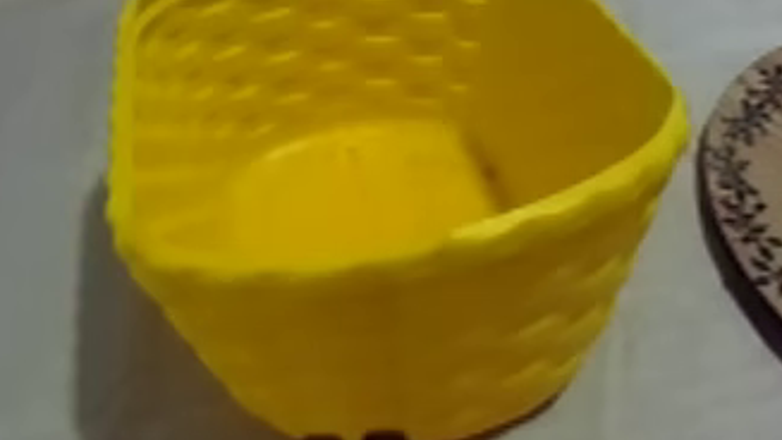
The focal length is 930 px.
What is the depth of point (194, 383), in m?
0.375
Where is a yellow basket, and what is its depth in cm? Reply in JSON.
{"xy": [398, 118], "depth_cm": 47.7}
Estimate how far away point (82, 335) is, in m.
0.404
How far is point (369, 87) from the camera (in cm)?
47.0
